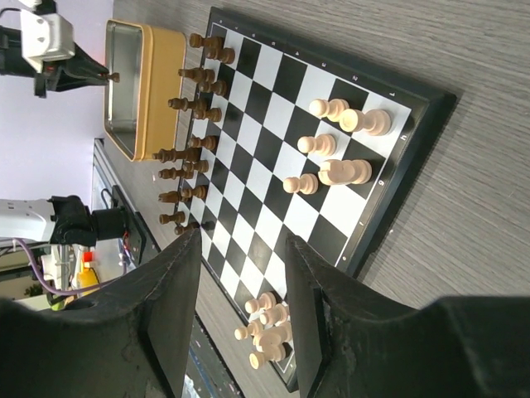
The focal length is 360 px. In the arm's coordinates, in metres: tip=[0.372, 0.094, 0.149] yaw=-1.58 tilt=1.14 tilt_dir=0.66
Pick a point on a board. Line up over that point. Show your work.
Board: at (286, 70)
Where the gripper would land: (415, 215)
Error right in the picture ≈ -0.107 m
Error up in the picture ≈ 0.110 m
Picture right, in the arm's axes = (cos(yaw), sin(yaw)) = (cos(-1.58), sin(-1.58)) = (-0.009, -1.000)
Picture up, in the arm's axes = (-sin(yaw), cos(yaw)) = (1.000, -0.009)
Move = error right × picture right + error up × picture up = -0.107 × (-0.009, -1.000) + 0.110 × (1.000, -0.009) = (0.111, 0.106) m
Goal = tip + move = (0.372, 0.094) + (0.111, 0.106) = (0.483, 0.200) m
Distance to move = √(0.111² + 0.106²) = 0.153 m
Already lined up (within 0.02 m)? 0.153 ≥ 0.02, so no
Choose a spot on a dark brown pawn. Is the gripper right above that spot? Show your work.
Dark brown pawn: at (223, 54)
Where the gripper would land: (415, 215)
Error right in the picture ≈ -0.187 m
Error up in the picture ≈ 0.141 m
Picture right, in the arm's axes = (cos(yaw), sin(yaw)) = (cos(-1.58), sin(-1.58)) = (-0.009, -1.000)
Picture up, in the arm's axes = (-sin(yaw), cos(yaw)) = (1.000, -0.009)
Move = error right × picture right + error up × picture up = -0.187 × (-0.009, -1.000) + 0.141 × (1.000, -0.009) = (0.143, 0.186) m
Goal = tip + move = (0.372, 0.094) + (0.143, 0.186) = (0.515, 0.280) m
Distance to move = √(0.143² + 0.186²) = 0.235 m
Lined up (within 0.02 m)? 0.235 ≥ 0.02, so no
